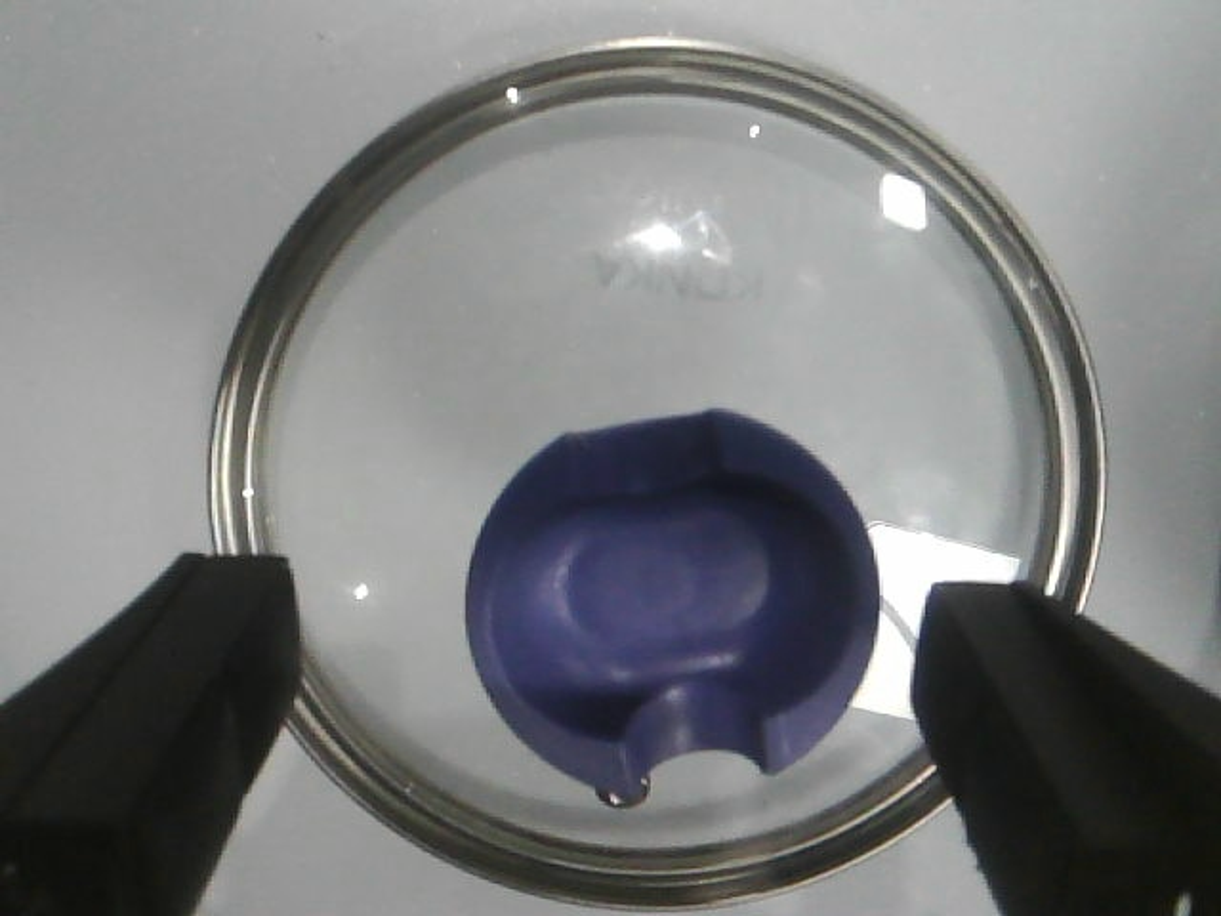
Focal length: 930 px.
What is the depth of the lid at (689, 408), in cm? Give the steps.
True span: about 17.5 cm
Edges: (401, 831), (893, 111)
Span in pixels = sqrt((893 - 401)^2 + (831 - 111)^2) = 872 px
Distance from the camera = focal length * true span / span in pixels = 930 * 17.5 / 872 = 18.7 cm
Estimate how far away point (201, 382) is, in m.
0.193
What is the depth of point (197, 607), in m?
0.093
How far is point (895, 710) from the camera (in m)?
0.204
